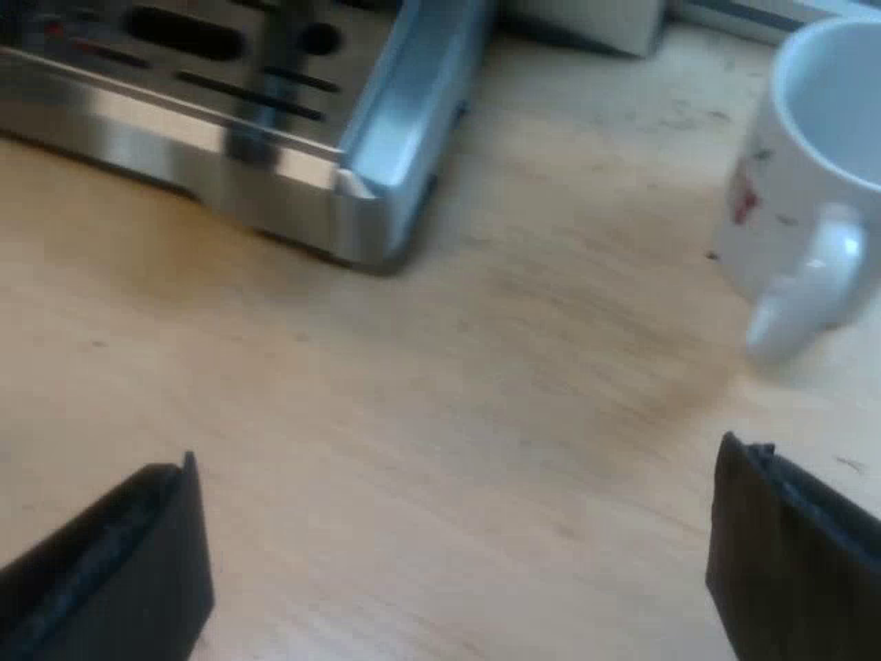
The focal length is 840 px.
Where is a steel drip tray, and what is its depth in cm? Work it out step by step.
Position in the image: (300, 116)
Opposite edges: (10, 133), (448, 133)
Size in pixels = 448 - 10 = 438 px
True size ~ 18.0 cm
Distance from the camera = focal length * true size / size in pixels = 840 * 18.0 / 438 = 34.5 cm
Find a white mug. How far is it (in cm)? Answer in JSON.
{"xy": [800, 233], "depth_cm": 30.2}
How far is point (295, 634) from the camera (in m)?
0.30
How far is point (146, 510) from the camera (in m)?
0.09
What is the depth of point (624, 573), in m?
0.32
